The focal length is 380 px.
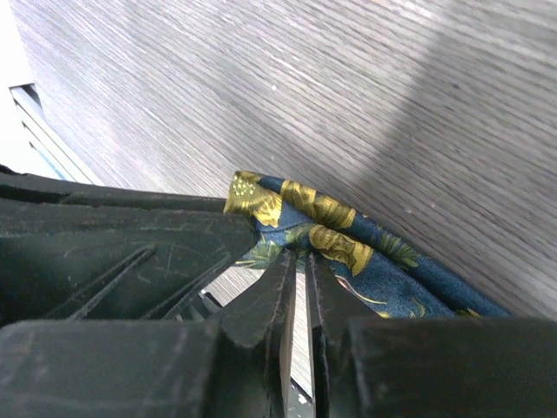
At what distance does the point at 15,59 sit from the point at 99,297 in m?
0.384

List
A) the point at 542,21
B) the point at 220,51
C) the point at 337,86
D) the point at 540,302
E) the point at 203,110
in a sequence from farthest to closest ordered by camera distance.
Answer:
1. the point at 203,110
2. the point at 220,51
3. the point at 337,86
4. the point at 540,302
5. the point at 542,21

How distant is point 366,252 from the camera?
12.5cm

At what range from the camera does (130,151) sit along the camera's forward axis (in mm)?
271

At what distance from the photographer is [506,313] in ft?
0.354

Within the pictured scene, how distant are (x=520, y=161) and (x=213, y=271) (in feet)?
0.338

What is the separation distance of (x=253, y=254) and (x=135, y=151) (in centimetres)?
15.8

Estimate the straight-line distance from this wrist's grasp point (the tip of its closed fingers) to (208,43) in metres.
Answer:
0.097

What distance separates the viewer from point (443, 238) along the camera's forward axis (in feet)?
0.381

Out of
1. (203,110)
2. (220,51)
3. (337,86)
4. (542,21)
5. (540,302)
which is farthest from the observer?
(203,110)

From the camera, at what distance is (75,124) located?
0.329 m

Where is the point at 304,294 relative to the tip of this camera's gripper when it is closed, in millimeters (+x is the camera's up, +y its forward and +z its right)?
(-24, 43, 5)

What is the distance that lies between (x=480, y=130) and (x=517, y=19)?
2.6cm

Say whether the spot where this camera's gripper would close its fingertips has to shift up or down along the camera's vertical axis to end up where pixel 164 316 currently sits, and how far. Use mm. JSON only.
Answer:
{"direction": "down", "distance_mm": 18}

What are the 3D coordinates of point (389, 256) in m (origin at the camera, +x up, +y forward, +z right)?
(-0.016, 0.126, 0.038)

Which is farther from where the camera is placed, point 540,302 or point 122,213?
point 122,213

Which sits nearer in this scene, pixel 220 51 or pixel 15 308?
pixel 15 308

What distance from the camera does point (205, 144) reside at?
195 mm

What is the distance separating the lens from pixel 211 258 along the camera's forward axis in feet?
0.448

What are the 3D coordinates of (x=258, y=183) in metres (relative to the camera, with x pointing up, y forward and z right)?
(0.009, 0.138, -0.007)

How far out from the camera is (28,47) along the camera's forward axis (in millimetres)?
327

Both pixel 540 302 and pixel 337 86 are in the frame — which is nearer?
pixel 540 302

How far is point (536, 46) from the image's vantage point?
0.078 meters

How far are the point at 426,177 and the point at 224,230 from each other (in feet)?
0.230

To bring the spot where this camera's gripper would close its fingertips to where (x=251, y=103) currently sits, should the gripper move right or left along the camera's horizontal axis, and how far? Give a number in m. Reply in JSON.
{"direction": "left", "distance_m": 0.019}

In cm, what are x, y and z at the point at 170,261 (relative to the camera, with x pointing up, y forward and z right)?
(-1.8, 13.1, -3.7)

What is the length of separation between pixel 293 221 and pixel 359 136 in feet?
0.122
